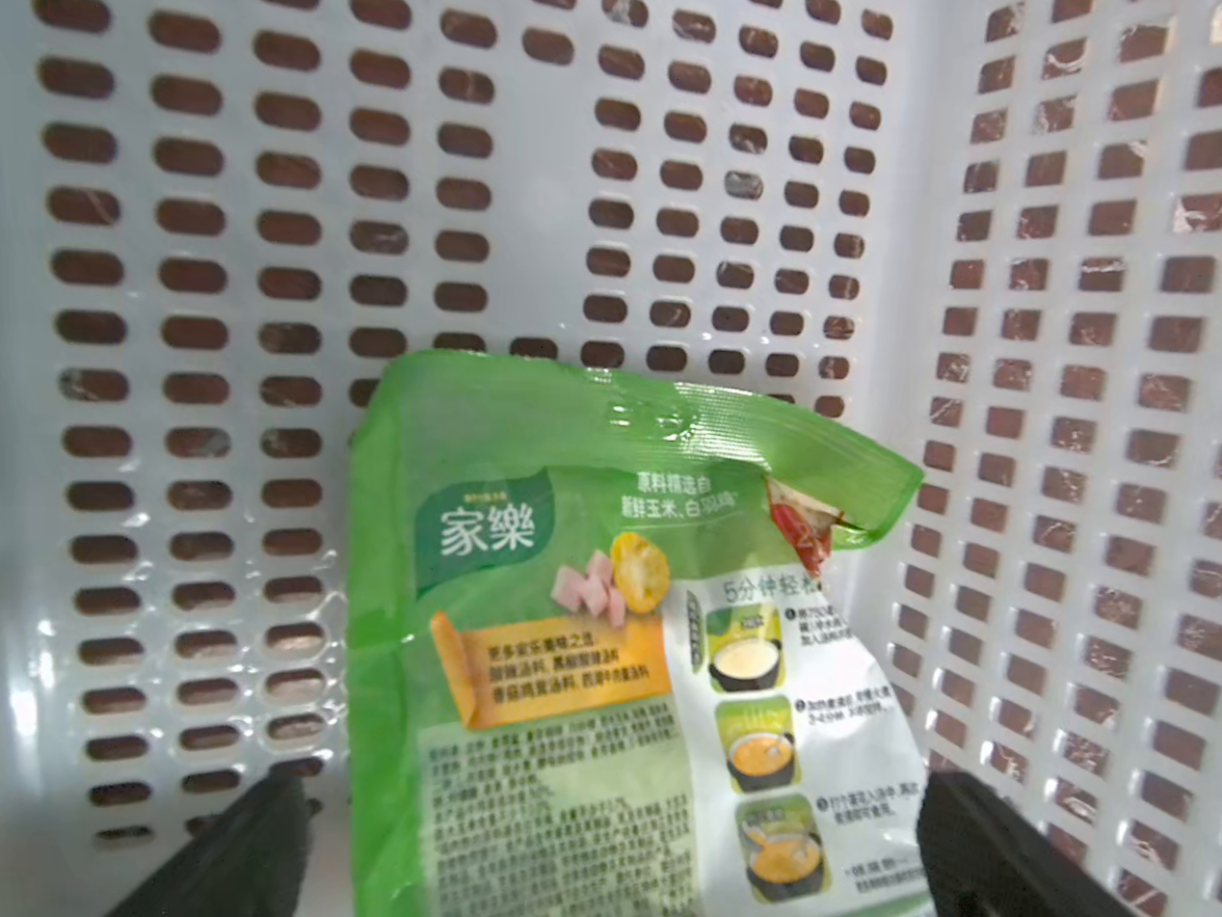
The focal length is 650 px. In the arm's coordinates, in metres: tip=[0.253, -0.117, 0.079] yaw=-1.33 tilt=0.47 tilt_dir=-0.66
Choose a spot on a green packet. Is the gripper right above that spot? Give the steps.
Green packet: pixel (636, 764)
Going straight down, the gripper lands at: (562, 705)
Gap right in the picture ~ 0.013 m
Gap up in the picture ~ -0.011 m
Picture right, in the arm's axes = (cos(yaw), sin(yaw)) = (cos(-1.33), sin(-1.33)) = (0.238, -0.971)
Picture up, in the arm's axes = (-sin(yaw), cos(yaw)) = (0.971, 0.238)
Move = gap right * picture right + gap up * picture up = 0.013 * (0.238, -0.971) + (-0.011) * (0.971, 0.238) = (-0.008, -0.015) m
Target = tip + move = (0.253, -0.117) + (-0.008, -0.015) = (0.245, -0.132) m
Length of the move = sqrt((-0.008)**2 + (-0.015)**2) = 0.017 m
Lined up (within 0.02 m)? 0.017 < 0.02, so yes
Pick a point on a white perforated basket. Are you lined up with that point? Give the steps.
White perforated basket: pixel (1053, 165)
Going straight down, the gripper lands at: (562, 705)
Gap right in the picture ~ 0.112 m
Gap up in the picture ~ 0.094 m
Picture right, in the arm's axes = (cos(yaw), sin(yaw)) = (cos(-1.33), sin(-1.33)) = (0.238, -0.971)
Picture up, in the arm's axes = (-sin(yaw), cos(yaw)) = (0.971, 0.238)
Move = gap right * picture right + gap up * picture up = 0.112 * (0.238, -0.971) + 0.094 * (0.971, 0.238) = (0.118, -0.086) m
Target = tip + move = (0.253, -0.117) + (0.118, -0.086) = (0.371, -0.203) m
Length of the move = sqrt(0.118**2 + (-0.086)**2) = 0.146 m
Lined up (within 0.02 m)? 0.146 >= 0.02, so no
